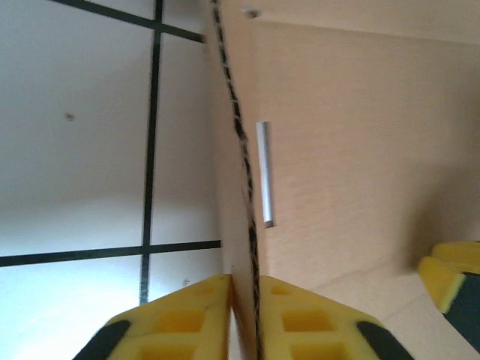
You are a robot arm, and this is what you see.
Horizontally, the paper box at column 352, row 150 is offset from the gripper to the right.
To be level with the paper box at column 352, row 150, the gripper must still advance 0.12 m.
